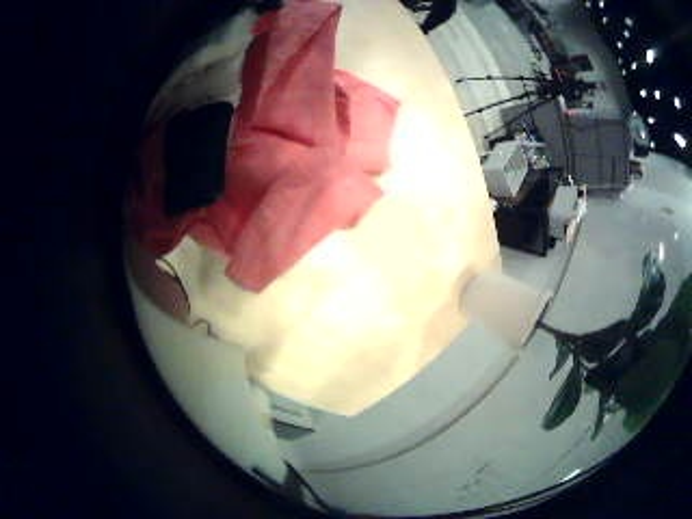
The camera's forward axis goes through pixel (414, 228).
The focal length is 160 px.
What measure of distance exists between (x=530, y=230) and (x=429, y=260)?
1.15 m

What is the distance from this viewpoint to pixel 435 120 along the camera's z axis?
0.29 meters

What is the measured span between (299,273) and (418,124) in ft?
1.09

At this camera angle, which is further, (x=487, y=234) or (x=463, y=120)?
(x=487, y=234)

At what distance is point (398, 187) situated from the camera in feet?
0.92

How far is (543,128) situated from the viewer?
120.7cm

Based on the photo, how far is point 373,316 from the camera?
0.30m

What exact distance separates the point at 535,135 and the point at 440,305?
1.94 meters

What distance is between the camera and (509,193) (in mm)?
1121

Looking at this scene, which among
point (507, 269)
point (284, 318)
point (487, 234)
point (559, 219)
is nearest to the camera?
point (284, 318)

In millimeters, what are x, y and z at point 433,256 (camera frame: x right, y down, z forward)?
(41, 61, 354)

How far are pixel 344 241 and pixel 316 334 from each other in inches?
7.60

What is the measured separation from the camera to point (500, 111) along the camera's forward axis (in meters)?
1.53

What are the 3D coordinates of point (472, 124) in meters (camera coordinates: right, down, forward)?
(0.551, -1.003, 1.345)

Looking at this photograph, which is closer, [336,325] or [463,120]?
[336,325]

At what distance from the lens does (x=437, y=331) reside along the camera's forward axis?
16.62 inches

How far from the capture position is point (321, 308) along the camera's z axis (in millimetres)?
242

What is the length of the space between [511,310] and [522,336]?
0.217 ft

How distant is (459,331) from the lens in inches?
19.20

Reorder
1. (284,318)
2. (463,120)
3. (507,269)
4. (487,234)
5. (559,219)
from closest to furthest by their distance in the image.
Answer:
(284,318), (463,120), (487,234), (559,219), (507,269)

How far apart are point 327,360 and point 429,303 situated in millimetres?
270

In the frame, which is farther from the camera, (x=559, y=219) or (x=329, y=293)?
(x=559, y=219)

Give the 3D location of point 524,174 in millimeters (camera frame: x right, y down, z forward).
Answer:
(946, -472, 1199)
